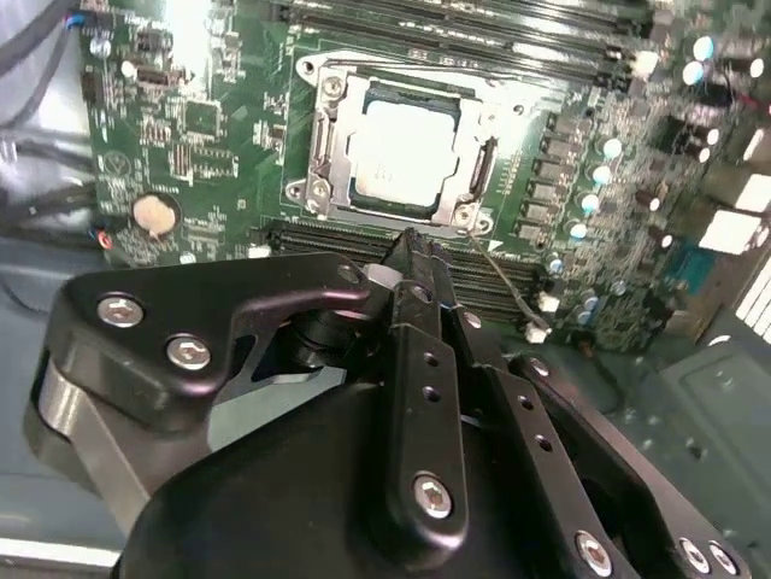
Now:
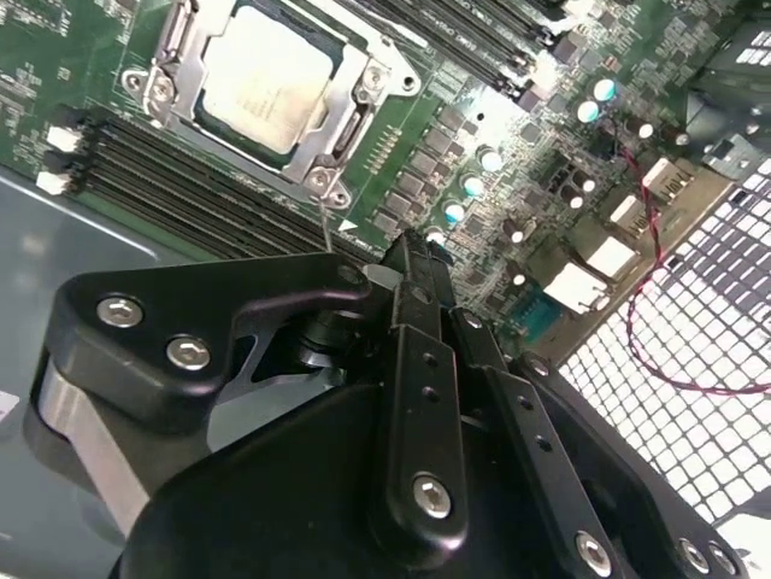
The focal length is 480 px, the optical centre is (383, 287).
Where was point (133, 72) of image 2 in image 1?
[292, 184]
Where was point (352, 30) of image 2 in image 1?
[460, 86]
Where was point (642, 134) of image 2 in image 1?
[754, 70]
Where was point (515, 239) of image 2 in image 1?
[653, 206]
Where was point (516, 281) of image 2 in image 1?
[664, 243]
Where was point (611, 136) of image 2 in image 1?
[723, 86]
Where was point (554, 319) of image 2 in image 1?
[711, 266]
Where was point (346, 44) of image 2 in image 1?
[460, 99]
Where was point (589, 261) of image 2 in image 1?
[737, 203]
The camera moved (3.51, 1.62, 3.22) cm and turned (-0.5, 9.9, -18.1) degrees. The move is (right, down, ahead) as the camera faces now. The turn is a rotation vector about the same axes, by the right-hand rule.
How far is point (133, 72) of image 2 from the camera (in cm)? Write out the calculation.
Same point in image 1: (292, 184)
Lens distortion: small
Without the rotation = (292, 184) rotated by (0.5, -9.9, 18.1) degrees = (243, 138)
Shift in x = 243 - 133 = 110 px
Pixels from centre = 243 - 383 = -140 px
Depth = (focal length * move right - pixels from centre * move ahead) / shift = (480 * 3.51 - (-140) * 3.22) / 110 = (1684.8 - (-450.8)) / 110 = 2135.6 / 110 = 19.4 cm
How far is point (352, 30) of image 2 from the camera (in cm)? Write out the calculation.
Same point in image 1: (460, 86)
Lens distortion: small
Without the rotation = (460, 86) rotated by (0.5, -9.9, 18.1) degrees = (436, 106)
Shift in x = 436 - 352 = 84 px
Pixels from centre = 436 - 383 = 53 px
Depth = (focal length * move right - pixels from centre * move ahead) / shift = (480 * 3.51 - 53 * 3.22) / 84 = (1684.8 - 170.66) / 84 = 1514.14 / 84 = 18.0 cm
